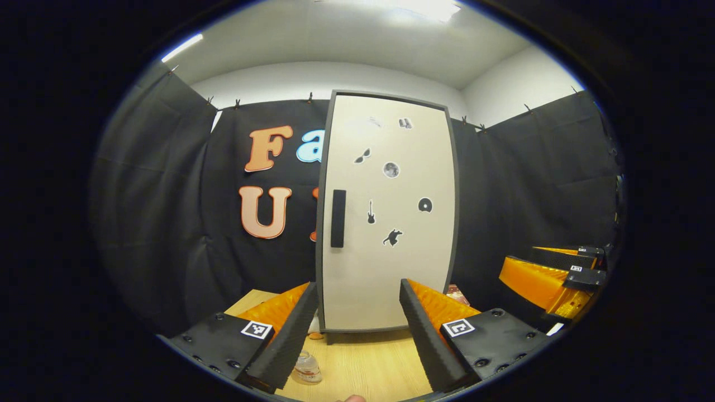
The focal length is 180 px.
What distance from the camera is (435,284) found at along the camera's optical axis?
452 millimetres

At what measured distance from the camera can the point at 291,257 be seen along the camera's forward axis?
89.1 centimetres

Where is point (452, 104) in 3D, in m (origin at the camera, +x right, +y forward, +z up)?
(1.185, 1.627, 1.374)

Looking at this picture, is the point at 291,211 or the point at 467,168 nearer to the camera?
the point at 291,211

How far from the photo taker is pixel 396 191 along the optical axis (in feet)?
1.503

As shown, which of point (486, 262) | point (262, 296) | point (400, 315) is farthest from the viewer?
point (486, 262)

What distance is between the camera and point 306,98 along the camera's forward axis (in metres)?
1.062

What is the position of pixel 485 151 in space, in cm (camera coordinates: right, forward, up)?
(107.0, 113.6, 48.4)

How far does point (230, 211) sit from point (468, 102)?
9.278 ft

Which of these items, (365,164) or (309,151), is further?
(309,151)

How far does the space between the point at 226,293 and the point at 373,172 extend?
1.210 metres

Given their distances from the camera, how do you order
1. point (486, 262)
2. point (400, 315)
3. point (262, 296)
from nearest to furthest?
point (400, 315) → point (262, 296) → point (486, 262)

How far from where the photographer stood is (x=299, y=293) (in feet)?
0.410

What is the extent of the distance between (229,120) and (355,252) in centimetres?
132.7

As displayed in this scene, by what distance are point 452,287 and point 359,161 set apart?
827mm

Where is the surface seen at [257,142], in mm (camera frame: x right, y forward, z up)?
(-623, 948, 439)

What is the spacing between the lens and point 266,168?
36.72 inches

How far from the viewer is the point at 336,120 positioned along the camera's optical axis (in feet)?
1.521

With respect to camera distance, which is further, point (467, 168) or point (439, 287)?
point (467, 168)

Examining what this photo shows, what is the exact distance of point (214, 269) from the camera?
0.771 meters

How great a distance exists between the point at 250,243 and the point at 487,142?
1908 millimetres

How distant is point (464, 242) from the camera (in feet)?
3.389

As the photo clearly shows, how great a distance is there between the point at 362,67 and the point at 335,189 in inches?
78.71
